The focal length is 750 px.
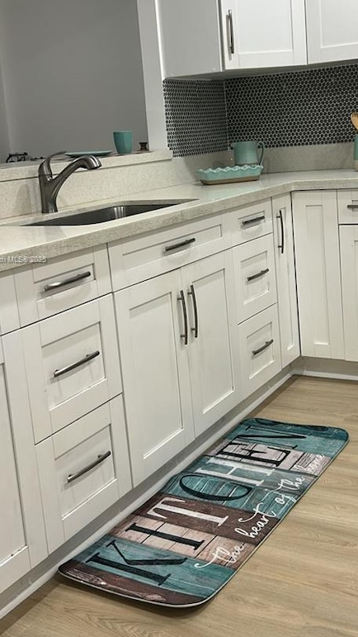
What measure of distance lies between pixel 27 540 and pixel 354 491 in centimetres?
106

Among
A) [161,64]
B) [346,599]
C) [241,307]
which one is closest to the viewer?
[346,599]

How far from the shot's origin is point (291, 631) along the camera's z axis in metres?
1.84

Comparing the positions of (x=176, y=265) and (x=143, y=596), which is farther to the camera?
(x=176, y=265)

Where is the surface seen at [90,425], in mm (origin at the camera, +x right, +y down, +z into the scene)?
(-247, 297, 2139)

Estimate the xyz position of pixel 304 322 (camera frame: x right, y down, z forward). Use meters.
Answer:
(0.57, 0.02, 3.42)

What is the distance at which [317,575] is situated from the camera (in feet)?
6.70

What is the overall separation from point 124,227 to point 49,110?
300 cm

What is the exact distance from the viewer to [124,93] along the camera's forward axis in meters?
4.59

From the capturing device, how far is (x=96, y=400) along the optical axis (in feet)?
7.09

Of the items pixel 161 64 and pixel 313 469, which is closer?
pixel 313 469

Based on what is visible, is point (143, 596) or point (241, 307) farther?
point (241, 307)

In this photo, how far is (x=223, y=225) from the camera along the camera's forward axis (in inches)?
110

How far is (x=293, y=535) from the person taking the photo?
2.24m

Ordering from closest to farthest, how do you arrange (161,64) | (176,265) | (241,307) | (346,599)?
(346,599), (176,265), (241,307), (161,64)

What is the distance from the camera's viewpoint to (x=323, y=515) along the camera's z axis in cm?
233

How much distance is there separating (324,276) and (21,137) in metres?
2.69

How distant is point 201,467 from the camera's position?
2697 millimetres

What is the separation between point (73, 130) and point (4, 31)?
0.86 metres

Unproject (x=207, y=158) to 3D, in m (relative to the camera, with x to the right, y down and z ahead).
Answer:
(0.15, -0.84, 3.89)

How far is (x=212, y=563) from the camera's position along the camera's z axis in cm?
213

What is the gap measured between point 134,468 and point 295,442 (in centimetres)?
74

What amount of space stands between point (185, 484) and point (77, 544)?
18.2 inches
